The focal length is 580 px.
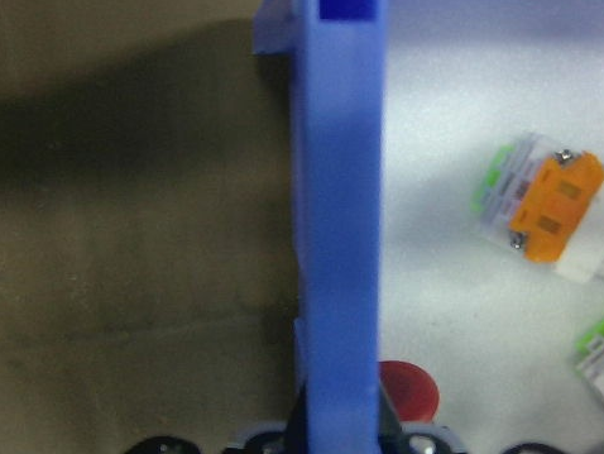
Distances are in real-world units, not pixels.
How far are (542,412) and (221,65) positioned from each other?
0.235m

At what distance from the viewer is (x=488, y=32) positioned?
0.767 feet

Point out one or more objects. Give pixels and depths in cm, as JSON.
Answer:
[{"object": "orange-capped switch", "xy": [556, 205], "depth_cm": 23.8}]

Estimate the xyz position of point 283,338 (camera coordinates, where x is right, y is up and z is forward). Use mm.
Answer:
(-9, -53, 280)

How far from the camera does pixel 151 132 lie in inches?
9.27

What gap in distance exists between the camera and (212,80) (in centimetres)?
23.4

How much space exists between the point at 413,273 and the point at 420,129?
6.6cm

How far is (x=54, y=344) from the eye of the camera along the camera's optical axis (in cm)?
25.6

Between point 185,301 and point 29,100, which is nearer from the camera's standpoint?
point 29,100

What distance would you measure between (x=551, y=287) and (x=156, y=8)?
216mm

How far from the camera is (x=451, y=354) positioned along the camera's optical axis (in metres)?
0.286

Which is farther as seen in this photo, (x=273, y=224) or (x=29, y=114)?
(x=273, y=224)

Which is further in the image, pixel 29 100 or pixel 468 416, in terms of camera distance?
pixel 468 416

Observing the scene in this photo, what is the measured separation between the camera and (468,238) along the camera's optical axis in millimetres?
265

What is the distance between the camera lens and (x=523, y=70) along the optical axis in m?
0.242

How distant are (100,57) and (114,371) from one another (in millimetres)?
139

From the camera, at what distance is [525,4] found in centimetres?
23.3

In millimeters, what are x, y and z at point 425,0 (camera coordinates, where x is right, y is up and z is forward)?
(48, 88, 226)
